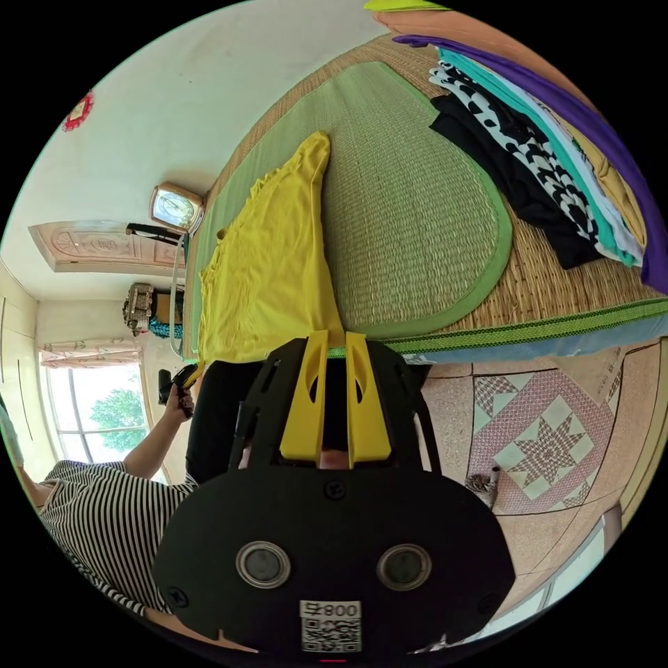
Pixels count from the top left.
Please tell me the depth of the spot at (x=322, y=271) as seen from the camera. Report lengths in centimetres. Format: JSON
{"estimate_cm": 20.6}
Please tell me the depth of the spot at (x=485, y=458) as seen from the camera. Report lengths in centimetres. Format: JSON
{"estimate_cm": 50.8}
Please tell me the depth of the spot at (x=236, y=219) as seen from the camera. Report lengths in centimetres. Format: JSON
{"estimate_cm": 45.9}
